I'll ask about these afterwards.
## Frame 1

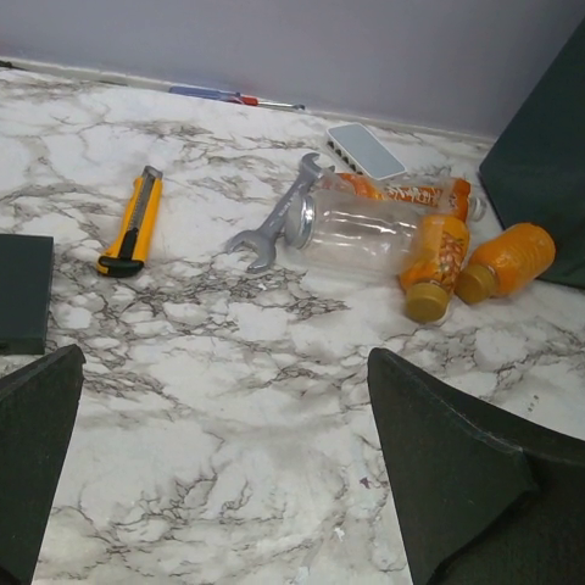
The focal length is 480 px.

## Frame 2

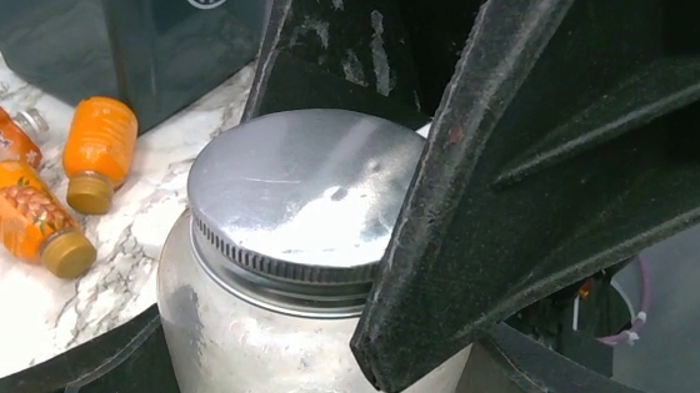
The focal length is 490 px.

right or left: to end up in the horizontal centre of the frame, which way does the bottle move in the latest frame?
right
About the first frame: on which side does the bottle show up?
right
